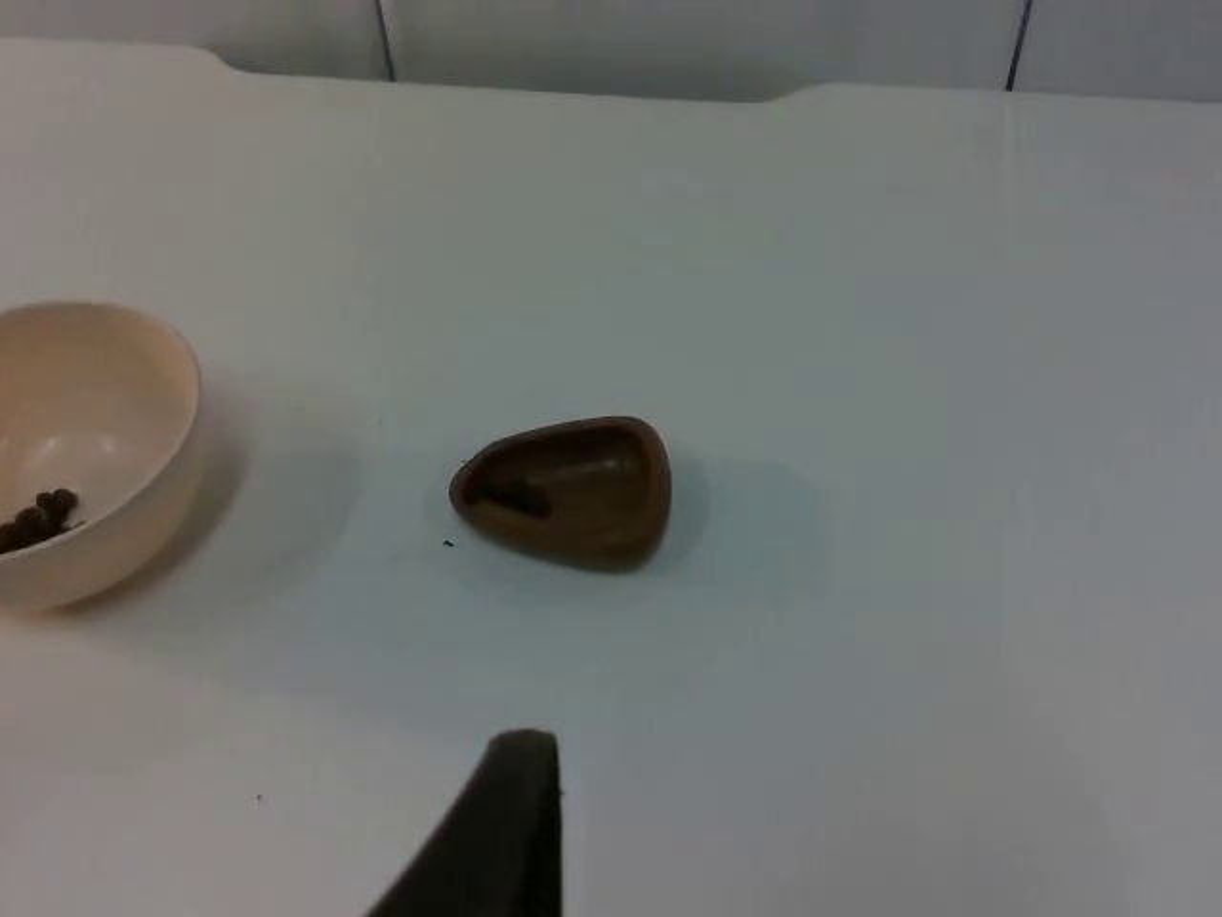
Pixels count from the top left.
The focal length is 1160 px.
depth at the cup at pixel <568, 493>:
50.1 centimeters.
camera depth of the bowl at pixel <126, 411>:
53.9 centimeters.
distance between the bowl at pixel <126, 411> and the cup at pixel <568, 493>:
21.1 centimeters.
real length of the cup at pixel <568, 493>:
9.4 centimeters.
